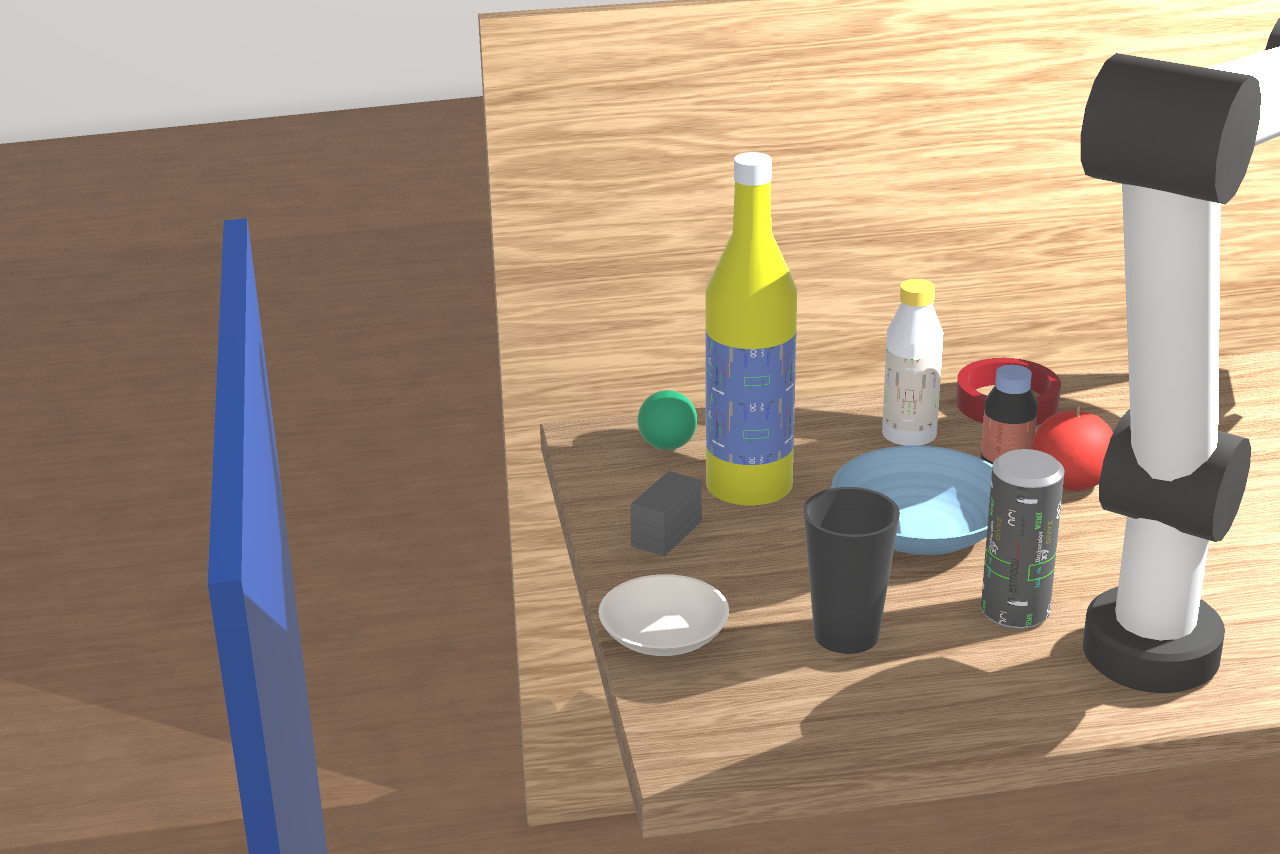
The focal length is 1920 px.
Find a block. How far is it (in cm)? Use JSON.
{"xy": [666, 513], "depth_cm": 155.9}
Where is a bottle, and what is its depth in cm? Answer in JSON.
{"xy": [1009, 413], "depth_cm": 164.3}
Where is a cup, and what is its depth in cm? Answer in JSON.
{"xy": [849, 564], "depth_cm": 140.4}
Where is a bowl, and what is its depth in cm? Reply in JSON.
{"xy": [663, 614], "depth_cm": 149.6}
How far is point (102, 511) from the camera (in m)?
3.052
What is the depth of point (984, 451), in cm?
167.8
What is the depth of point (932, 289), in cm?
167.3
